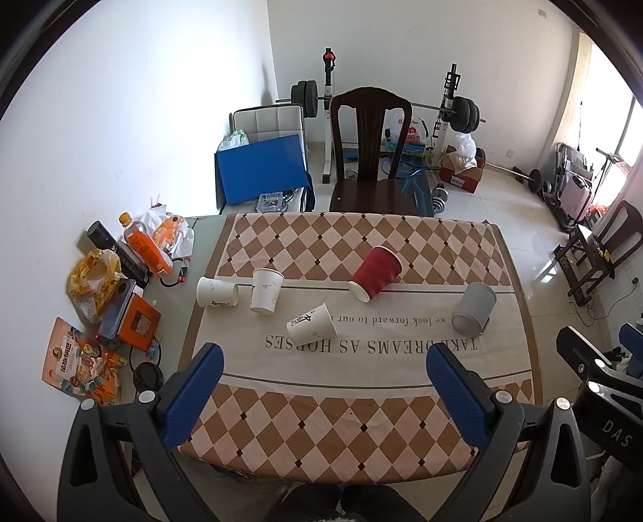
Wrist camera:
depth at pixel (520, 201)	1.9 m.
pixel (166, 345) camera range	0.5 m.
pixel (364, 175) depth from viewpoint	1.3 m.
measured distance pixel (494, 415) to pixel (274, 142)	1.3 m.
pixel (435, 126) camera distance	1.8 m.
